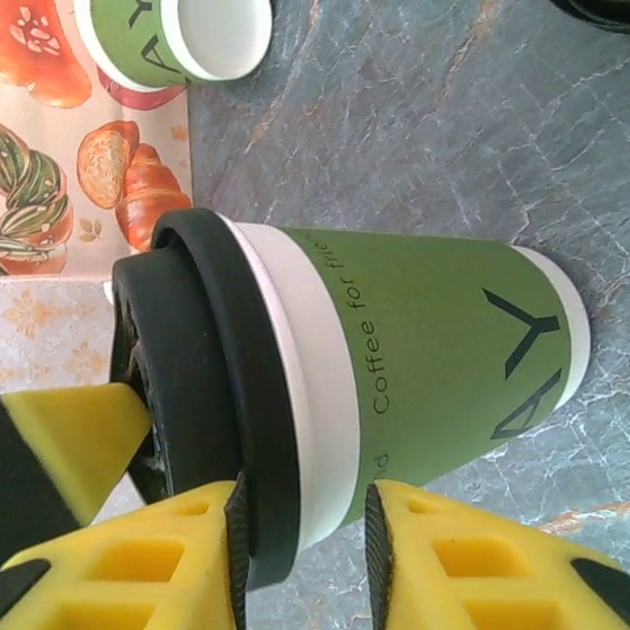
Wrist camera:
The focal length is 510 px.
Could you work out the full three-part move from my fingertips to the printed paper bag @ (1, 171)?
19.9 cm left, 1.0 cm up, 26.7 cm forward.
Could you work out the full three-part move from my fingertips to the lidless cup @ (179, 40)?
6.8 cm left, 8.3 cm up, 23.3 cm forward.
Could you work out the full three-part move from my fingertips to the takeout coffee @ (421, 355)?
2.5 cm right, 1.3 cm up, 3.0 cm forward.
